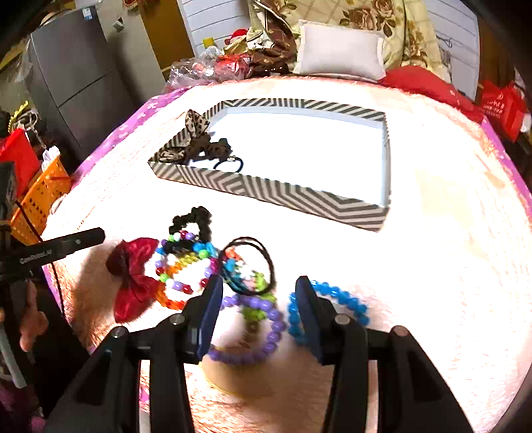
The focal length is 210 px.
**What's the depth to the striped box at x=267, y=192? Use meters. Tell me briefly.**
Maybe 0.205 m.

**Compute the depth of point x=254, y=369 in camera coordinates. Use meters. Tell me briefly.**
Approximately 0.128 m.

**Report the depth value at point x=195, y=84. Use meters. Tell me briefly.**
Approximately 0.721 m.

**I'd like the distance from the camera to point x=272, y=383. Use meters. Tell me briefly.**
About 0.118 m.

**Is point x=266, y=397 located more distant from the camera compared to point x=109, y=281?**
No

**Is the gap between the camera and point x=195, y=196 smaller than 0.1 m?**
No

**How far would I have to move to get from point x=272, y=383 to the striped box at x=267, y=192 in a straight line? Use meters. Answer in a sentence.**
The distance is about 0.175 m.

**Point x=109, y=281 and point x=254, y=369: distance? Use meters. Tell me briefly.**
roughly 0.199 m

